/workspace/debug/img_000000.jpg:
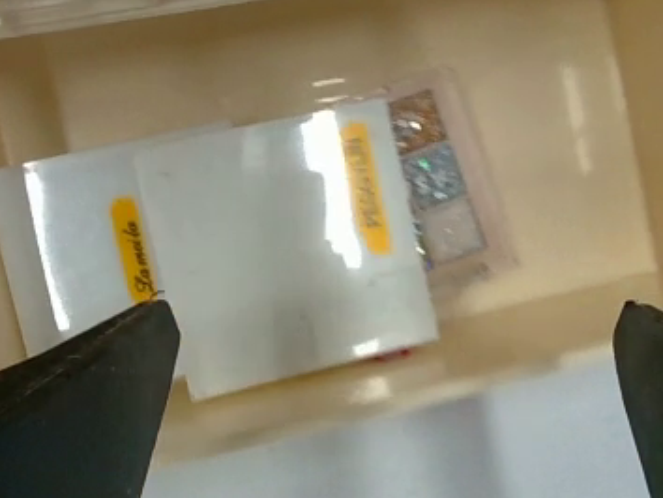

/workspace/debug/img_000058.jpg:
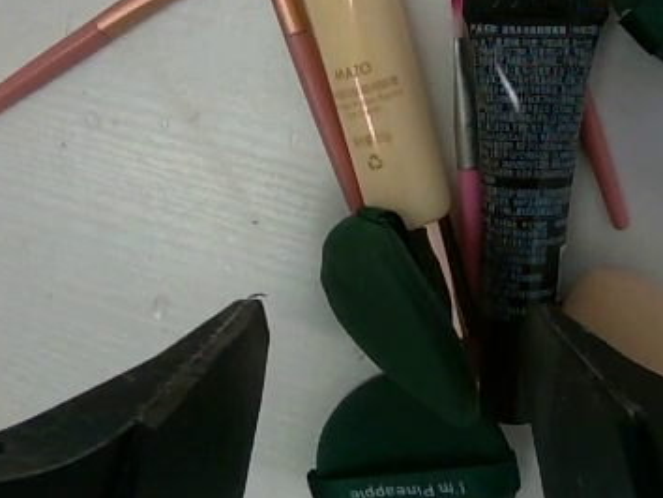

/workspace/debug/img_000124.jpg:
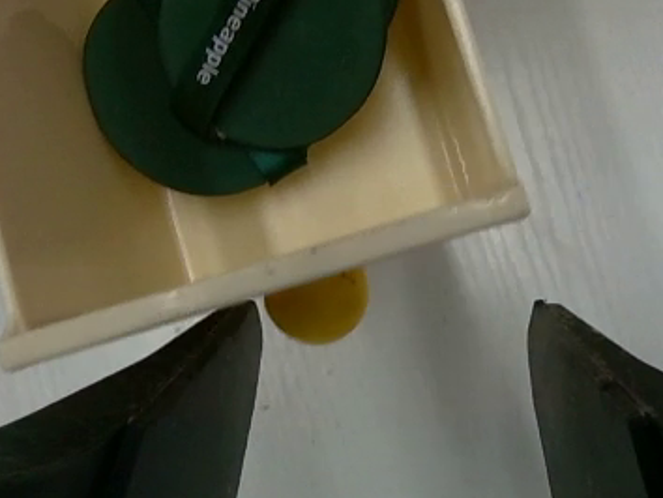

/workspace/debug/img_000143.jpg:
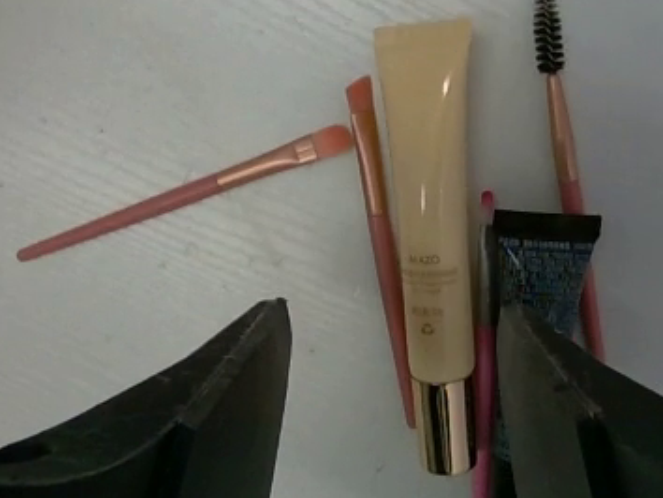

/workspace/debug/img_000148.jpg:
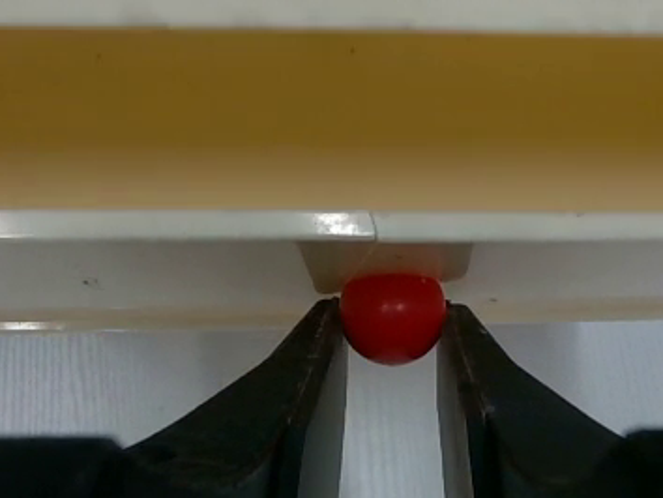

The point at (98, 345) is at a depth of 320 millimeters.
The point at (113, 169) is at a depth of 169 millimeters.
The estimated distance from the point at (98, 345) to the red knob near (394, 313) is 225 millimeters.
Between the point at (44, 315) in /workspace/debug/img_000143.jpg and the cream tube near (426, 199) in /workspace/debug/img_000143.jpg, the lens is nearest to the cream tube near (426, 199) in /workspace/debug/img_000143.jpg.
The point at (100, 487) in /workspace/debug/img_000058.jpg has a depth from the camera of 74 millimeters.
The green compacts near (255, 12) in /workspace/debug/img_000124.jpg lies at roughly 135 millimeters from the camera.
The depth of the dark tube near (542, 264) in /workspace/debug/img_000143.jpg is 194 millimeters.
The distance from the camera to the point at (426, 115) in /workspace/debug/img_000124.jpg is 147 millimeters.
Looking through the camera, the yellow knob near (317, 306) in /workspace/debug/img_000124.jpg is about 146 millimeters away.
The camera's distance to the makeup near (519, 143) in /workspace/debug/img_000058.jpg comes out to 147 millimeters.
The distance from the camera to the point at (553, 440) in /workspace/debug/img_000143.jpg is 92 millimeters.
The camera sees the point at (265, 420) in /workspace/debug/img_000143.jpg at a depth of 127 millimeters.
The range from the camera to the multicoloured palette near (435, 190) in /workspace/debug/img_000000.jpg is 260 millimeters.
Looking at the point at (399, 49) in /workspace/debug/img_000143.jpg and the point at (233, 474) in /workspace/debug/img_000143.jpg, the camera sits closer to the point at (233, 474) in /workspace/debug/img_000143.jpg.
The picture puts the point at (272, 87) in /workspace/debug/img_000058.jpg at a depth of 169 millimeters.
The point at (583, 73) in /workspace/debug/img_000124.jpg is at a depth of 238 millimeters.
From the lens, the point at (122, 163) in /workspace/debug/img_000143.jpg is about 215 millimeters away.
